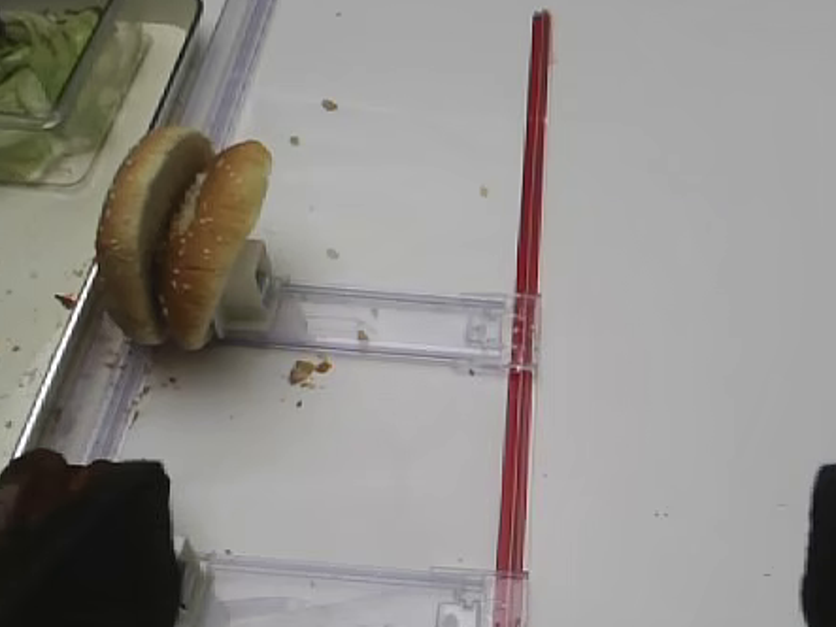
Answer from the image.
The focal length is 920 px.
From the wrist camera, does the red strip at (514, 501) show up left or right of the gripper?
Right.
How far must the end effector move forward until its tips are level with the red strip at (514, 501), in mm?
~205 mm.
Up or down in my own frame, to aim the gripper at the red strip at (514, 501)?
Down.
